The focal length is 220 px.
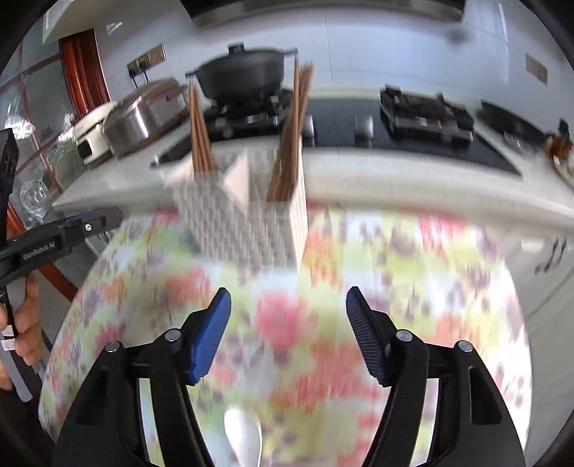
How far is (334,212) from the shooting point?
1.118 ft

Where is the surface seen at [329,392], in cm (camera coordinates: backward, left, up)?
(-18.0, -4.1, -15.6)

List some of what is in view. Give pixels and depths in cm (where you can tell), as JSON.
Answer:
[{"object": "floral-clothed tabletop", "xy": [412, 280], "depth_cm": 25.4}, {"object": "white spoon", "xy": [244, 438]}]

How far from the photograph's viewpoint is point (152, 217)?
44.2 centimetres

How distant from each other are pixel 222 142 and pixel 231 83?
0.145 m

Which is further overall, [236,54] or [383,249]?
[236,54]

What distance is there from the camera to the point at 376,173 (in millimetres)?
266

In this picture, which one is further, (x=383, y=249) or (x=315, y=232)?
(x=315, y=232)

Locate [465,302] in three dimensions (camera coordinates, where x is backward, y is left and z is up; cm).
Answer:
(-21.2, -23.4, -8.6)

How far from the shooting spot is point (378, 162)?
28.4 cm

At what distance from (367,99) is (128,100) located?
0.783m

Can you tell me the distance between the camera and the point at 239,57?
1.151 ft

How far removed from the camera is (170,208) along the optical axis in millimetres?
432

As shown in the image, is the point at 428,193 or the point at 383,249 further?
the point at 383,249

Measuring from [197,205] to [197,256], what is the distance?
130mm

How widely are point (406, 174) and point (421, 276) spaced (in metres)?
0.139

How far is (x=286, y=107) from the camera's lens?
486 mm

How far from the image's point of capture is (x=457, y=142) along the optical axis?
332 mm
